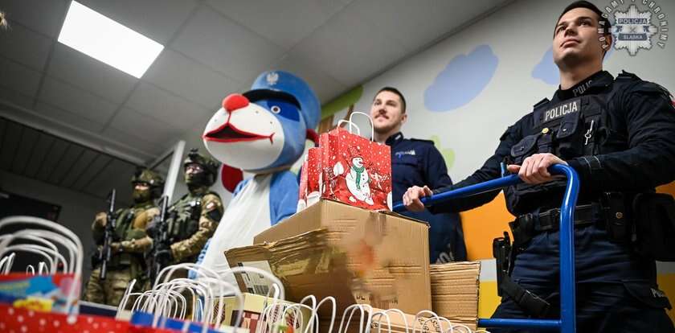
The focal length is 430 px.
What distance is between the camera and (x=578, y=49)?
120cm

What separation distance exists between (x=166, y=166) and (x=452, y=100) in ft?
9.79

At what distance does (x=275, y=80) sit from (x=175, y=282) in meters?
1.49

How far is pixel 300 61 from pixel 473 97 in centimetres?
112

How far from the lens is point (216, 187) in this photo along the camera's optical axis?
3.86m

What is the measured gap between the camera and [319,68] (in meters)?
2.67

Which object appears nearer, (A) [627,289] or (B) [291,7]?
(A) [627,289]

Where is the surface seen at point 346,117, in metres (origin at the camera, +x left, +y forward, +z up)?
(-0.06, 2.74, 0.32)

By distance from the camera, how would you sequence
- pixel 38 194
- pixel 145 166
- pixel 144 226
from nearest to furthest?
pixel 144 226 < pixel 145 166 < pixel 38 194

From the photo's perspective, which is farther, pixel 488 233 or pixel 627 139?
pixel 488 233

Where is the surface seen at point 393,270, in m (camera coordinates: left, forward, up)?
(-0.11, 0.87, -0.21)

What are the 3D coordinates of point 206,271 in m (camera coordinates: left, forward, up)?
(0.19, 0.61, -0.15)

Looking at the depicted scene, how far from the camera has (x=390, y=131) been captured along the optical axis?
75.2 inches

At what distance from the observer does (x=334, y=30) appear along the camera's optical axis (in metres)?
2.32

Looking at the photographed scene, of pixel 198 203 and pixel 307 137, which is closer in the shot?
pixel 307 137

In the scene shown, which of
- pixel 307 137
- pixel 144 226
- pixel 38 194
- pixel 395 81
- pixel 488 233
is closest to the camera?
pixel 488 233

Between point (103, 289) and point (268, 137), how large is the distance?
1.87 metres

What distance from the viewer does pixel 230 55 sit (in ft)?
8.62

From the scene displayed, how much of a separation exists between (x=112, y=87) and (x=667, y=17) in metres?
3.21

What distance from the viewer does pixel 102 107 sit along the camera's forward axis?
338 centimetres

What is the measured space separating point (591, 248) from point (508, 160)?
0.38 metres

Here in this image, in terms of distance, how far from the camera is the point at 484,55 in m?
2.05

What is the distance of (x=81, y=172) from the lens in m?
4.88
